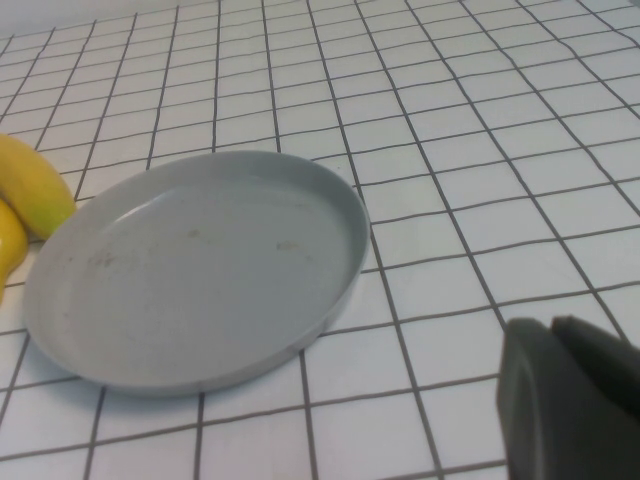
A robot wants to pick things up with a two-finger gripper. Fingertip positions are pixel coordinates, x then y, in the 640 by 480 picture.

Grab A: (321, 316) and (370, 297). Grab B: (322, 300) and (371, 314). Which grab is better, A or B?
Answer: B

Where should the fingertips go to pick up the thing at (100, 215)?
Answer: [[301, 279], [400, 301]]

